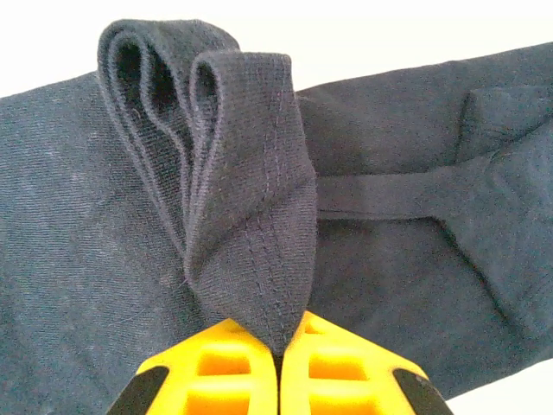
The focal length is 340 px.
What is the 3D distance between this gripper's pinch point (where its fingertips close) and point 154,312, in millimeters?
59

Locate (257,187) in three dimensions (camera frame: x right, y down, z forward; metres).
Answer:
(-0.004, -0.004, 0.072)

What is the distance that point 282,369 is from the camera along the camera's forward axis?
63mm

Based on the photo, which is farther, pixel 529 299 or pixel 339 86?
pixel 529 299

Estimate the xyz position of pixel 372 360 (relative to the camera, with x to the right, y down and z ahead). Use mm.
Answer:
(19, 30, 66)

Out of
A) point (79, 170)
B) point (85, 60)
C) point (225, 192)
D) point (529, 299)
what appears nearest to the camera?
point (225, 192)

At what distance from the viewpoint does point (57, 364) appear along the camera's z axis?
137 mm

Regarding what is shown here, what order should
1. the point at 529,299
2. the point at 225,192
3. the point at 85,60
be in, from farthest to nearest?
1. the point at 529,299
2. the point at 85,60
3. the point at 225,192

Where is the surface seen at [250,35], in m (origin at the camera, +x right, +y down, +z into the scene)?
(-0.012, -0.082, 0.160)

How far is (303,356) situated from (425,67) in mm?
175

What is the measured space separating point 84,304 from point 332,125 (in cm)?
13.6

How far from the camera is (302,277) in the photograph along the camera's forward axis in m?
0.080

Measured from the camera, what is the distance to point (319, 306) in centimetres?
17.0

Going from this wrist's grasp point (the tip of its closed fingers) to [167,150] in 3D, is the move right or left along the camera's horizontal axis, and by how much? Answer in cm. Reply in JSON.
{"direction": "left", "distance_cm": 2.4}

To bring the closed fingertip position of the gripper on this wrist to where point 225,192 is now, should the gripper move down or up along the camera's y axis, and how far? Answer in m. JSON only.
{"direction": "up", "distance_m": 0.037}

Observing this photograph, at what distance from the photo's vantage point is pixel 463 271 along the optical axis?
0.191 m

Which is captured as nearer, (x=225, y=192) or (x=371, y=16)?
(x=225, y=192)

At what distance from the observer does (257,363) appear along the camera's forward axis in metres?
0.065

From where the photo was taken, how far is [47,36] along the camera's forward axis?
0.457 feet

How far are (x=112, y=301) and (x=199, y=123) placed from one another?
98 mm

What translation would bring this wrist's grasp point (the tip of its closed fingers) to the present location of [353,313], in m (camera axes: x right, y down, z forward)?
(0.039, 0.021, 0.081)

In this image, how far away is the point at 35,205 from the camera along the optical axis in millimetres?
123

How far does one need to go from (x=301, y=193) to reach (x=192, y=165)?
0.099 feet

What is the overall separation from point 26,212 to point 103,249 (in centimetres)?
3.1

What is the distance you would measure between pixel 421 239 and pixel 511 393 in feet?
0.398

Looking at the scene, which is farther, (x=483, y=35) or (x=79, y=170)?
(x=483, y=35)

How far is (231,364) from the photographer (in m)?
0.073
